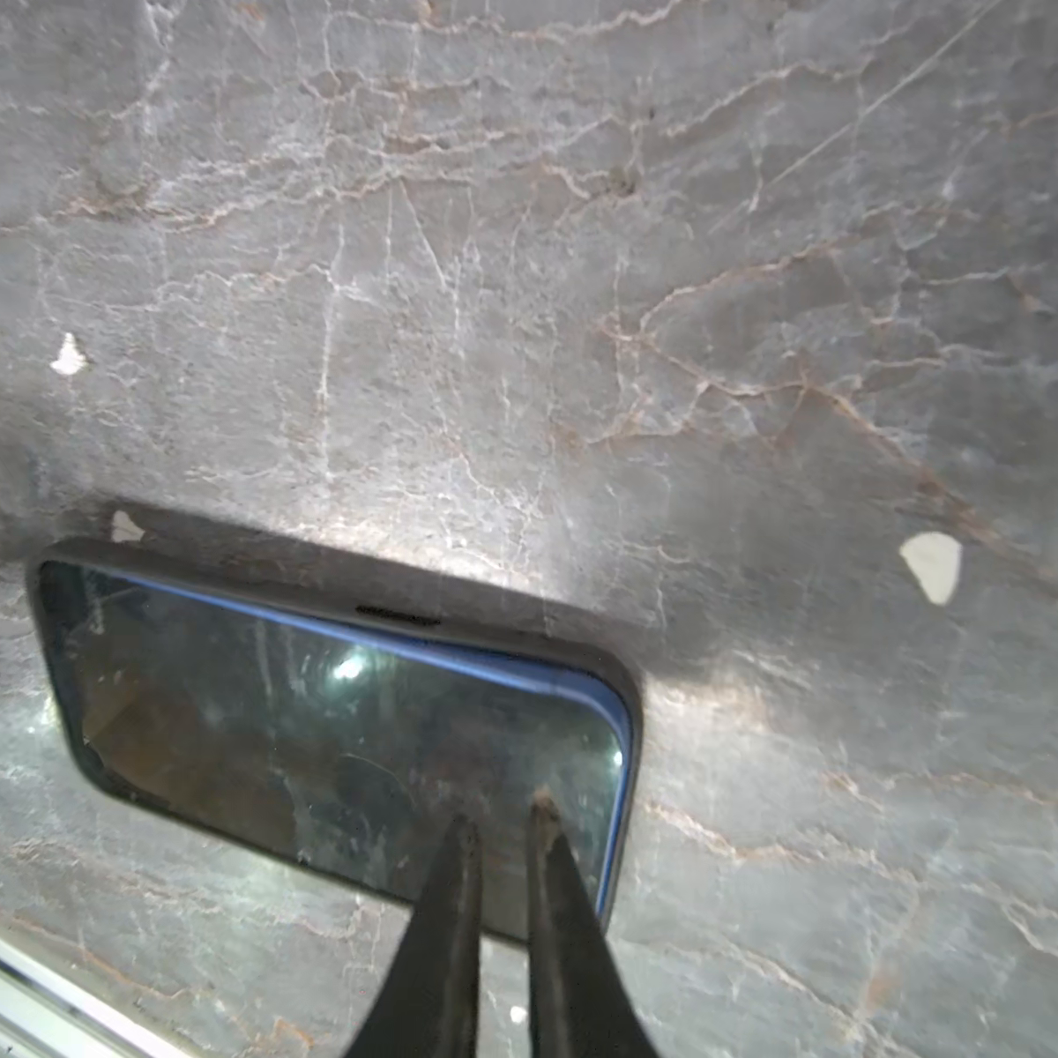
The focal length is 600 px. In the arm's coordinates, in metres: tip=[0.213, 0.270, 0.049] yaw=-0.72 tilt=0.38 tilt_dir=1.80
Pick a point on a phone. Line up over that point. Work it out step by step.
Phone: pixel (299, 721)
Spot straight below the gripper: (540, 733)
Gap right in the picture ≈ -0.058 m
Gap up in the picture ≈ -0.007 m, after correcting for the viewing angle (in raw pixels, the point is above the landing spot)
Picture right, in the arm's axes = (cos(yaw), sin(yaw)) = (cos(-0.72), sin(-0.72)) = (0.752, -0.659)
Picture up, in the arm's axes = (-sin(yaw), cos(yaw)) = (0.659, 0.752)
Move = gap right * picture right + gap up * picture up = -0.058 * (0.752, -0.659) + (-0.007) * (0.659, 0.752) = (-0.048, 0.033) m
Goal = tip + move = (0.213, 0.270) + (-0.048, 0.033) = (0.165, 0.303) m
Length of the move = sqrt((-0.048)^2 + 0.033^2) = 0.058 m
Lined up already (within 0.02 m)? 0.058 >= 0.02, so no
